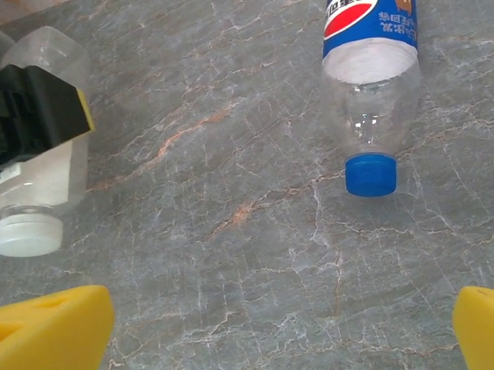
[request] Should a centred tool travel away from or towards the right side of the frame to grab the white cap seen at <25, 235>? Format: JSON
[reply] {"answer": "away from"}
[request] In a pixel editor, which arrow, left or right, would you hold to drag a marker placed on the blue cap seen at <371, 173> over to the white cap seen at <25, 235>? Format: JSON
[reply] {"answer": "left"}
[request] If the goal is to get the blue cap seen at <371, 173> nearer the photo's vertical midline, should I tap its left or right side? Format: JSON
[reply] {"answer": "right"}
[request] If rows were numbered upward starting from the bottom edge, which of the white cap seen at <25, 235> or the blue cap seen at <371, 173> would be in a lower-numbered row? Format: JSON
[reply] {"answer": "the white cap"}
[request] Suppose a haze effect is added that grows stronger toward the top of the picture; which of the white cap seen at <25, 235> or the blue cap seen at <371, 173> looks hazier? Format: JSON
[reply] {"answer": "the blue cap"}
